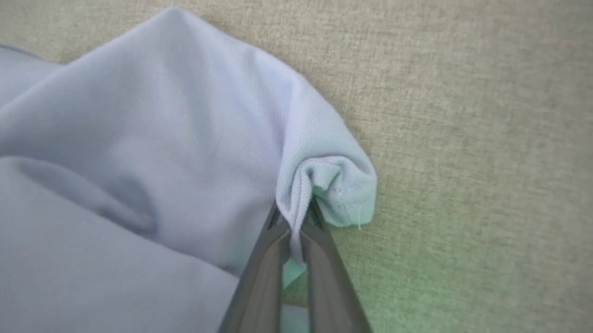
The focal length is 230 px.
Tell me how far it is between point [108, 18] and point [438, 212]. Report lengths in mm. Reply in plain English.
=> About 191 mm apart.
I need to know if point [516, 106] is closer than 50 mm to the camera.
=> nope
How far away does point [438, 212] sit from the point where this was shot? Report lengths in mm. Reply in plain English.
=> Somewhere near 86 mm.
